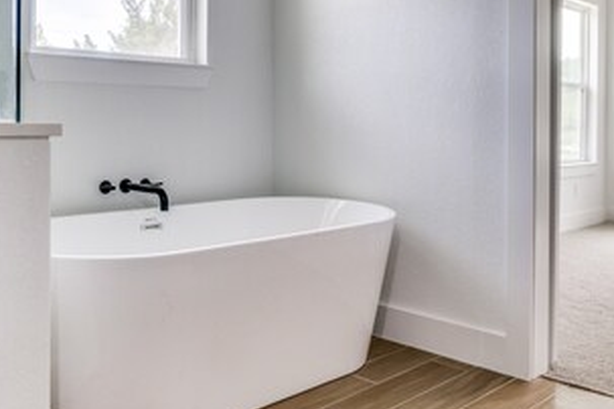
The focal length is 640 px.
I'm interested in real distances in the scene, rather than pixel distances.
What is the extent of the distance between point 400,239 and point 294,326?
905 millimetres

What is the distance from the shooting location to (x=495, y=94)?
8.85 ft

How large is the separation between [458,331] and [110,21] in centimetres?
206

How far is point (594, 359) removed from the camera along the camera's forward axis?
2.97m

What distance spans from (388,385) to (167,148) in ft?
4.66

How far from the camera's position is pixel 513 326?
2736 millimetres

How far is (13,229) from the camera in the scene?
1.42 meters

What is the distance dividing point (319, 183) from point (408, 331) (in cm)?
84

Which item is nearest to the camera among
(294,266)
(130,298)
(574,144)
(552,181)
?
(130,298)

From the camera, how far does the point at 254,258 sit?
2122 mm

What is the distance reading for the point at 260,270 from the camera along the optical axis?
2151 millimetres

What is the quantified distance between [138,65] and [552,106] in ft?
5.72

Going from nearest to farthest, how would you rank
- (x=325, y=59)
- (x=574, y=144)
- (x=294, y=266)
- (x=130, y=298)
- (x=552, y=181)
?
(x=130, y=298) < (x=294, y=266) < (x=552, y=181) < (x=325, y=59) < (x=574, y=144)

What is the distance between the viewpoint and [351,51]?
317 cm

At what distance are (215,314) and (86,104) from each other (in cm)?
120

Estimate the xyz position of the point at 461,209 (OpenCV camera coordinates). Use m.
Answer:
(0.63, 0.01, 2.85)

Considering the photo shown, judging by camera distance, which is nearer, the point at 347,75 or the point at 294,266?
the point at 294,266

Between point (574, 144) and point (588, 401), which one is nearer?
point (588, 401)

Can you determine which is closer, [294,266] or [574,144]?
[294,266]

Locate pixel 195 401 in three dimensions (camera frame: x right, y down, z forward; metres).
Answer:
(-0.36, 0.62, 2.09)

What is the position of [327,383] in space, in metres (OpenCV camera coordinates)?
(0.06, 0.67, 2.58)

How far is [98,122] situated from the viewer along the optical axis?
8.98 feet

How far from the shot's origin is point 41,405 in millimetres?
1513
